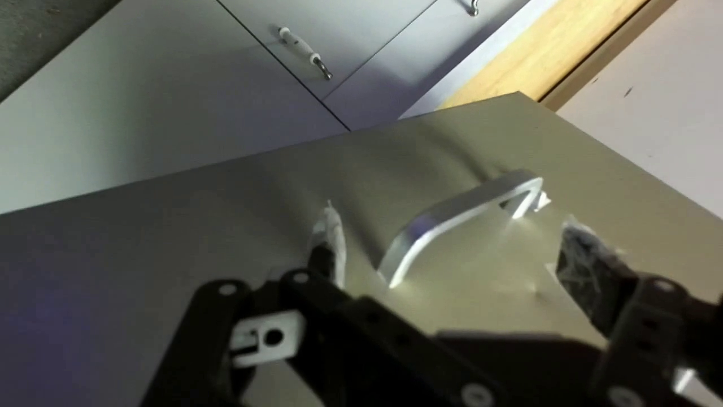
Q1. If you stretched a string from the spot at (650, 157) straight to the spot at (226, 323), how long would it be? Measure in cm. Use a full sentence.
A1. The direct distance between the spot at (650, 157) and the spot at (226, 323) works out to 68.0 cm.

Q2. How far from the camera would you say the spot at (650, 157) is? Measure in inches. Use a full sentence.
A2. Measured from the camera, the spot at (650, 157) is 23.6 in away.

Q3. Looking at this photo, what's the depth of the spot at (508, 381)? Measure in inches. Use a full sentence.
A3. Relative to the camera, the spot at (508, 381) sits at a depth of 3.2 in.

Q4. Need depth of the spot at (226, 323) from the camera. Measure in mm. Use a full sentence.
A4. The spot at (226, 323) has a depth from the camera of 95 mm.

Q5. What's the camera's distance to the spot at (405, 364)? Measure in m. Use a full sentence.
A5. The camera sees the spot at (405, 364) at a depth of 0.076 m.

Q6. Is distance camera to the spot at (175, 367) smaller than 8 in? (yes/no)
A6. Yes

